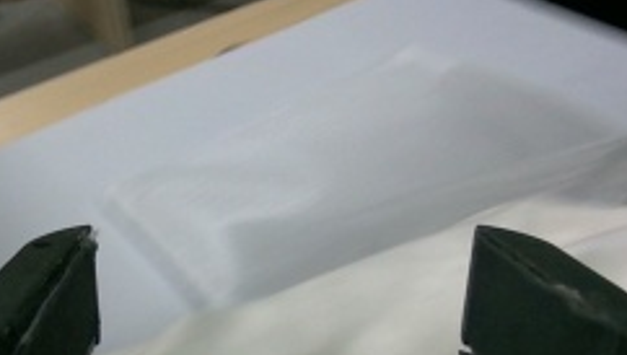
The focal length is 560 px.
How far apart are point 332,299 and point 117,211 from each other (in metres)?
0.15

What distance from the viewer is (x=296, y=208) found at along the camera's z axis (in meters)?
0.36

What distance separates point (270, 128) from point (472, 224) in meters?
0.16

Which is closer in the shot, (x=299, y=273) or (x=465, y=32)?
(x=299, y=273)

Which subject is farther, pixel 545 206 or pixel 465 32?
pixel 465 32

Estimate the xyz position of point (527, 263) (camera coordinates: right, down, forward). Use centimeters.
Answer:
(3.1, 1.3, 8.8)

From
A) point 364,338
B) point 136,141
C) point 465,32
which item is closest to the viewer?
point 364,338

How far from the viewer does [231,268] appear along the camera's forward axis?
32.0 cm

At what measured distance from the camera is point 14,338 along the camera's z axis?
0.205 feet

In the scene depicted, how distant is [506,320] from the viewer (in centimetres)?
8.9

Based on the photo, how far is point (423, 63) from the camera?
492 mm

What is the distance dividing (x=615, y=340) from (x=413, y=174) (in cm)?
31.9

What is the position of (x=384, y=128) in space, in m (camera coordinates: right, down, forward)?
(0.050, -0.035, 0.425)

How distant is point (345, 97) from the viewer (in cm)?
45.4

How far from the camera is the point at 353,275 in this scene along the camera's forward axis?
0.32m

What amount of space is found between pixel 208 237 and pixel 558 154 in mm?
244

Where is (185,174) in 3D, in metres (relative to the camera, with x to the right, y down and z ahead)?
(-0.088, -0.002, 0.379)

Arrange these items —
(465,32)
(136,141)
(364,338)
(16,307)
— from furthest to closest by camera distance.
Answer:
(465,32) → (136,141) → (364,338) → (16,307)

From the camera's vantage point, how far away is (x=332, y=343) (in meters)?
0.29

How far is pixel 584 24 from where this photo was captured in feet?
1.80

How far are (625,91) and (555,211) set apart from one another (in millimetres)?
163

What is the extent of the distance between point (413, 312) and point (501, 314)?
0.727 feet

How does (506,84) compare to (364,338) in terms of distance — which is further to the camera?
(506,84)
